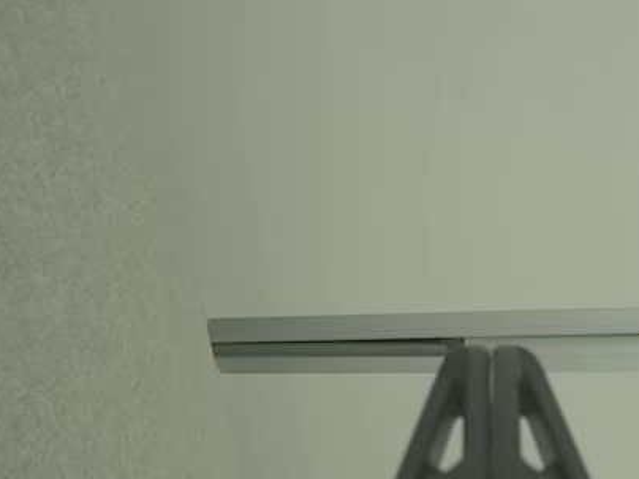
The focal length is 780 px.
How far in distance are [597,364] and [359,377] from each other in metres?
0.237

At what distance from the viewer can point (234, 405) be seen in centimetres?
82.0

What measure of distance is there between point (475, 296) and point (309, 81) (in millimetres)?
242

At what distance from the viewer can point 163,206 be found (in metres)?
0.391

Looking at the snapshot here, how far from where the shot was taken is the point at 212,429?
1.385 feet

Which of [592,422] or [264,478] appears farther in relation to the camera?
[264,478]

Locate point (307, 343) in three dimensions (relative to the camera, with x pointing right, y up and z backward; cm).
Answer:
(-1.0, -10.3, -78.2)

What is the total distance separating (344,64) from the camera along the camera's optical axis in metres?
0.681

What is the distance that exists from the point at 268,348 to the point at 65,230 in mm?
499

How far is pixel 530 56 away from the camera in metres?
0.642

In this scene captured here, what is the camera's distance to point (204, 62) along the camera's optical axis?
27.87 inches

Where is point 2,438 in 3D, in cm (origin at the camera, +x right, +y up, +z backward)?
(-9.5, -6.2, -25.9)

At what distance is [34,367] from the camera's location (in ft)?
0.913

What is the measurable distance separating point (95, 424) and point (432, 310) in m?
0.469

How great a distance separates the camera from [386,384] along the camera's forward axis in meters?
0.776

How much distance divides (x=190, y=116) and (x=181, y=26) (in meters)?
0.074

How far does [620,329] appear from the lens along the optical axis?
701 millimetres

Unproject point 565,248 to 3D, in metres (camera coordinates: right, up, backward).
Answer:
(0.224, -0.006, -0.688)

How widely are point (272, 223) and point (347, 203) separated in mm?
72
